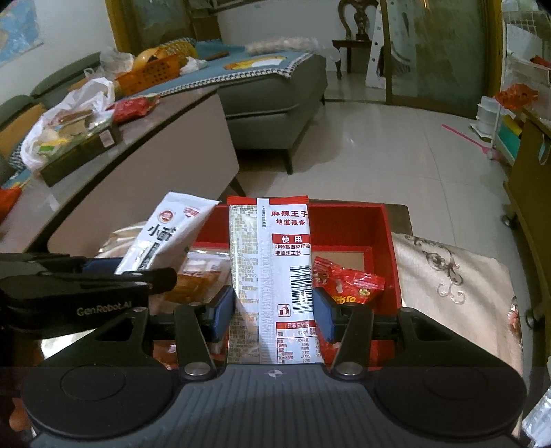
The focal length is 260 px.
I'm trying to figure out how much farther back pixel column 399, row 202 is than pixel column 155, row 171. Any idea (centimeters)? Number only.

27.7

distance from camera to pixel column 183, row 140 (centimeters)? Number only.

55.0

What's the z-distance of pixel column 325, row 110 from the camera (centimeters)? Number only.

144.7

